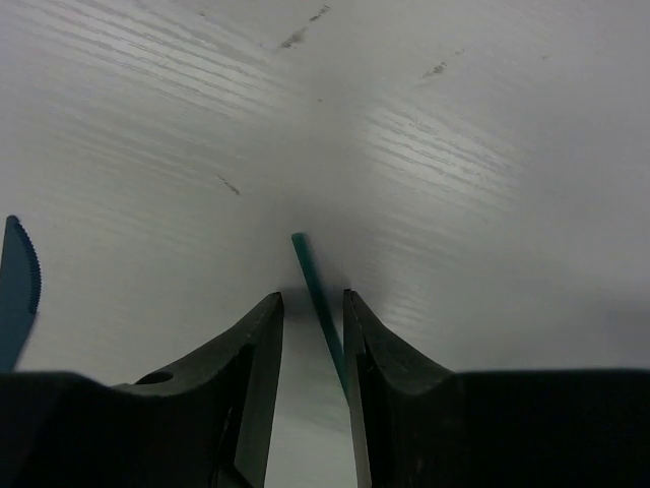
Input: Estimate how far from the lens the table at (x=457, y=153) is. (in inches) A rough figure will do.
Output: 5
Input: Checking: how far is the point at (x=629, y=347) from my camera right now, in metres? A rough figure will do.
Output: 0.16
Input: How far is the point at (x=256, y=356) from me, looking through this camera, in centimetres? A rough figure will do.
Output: 9
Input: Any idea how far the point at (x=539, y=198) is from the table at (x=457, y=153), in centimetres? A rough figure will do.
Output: 4
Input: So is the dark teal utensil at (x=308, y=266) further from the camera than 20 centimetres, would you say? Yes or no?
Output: No
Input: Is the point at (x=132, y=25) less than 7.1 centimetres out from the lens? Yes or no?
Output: No
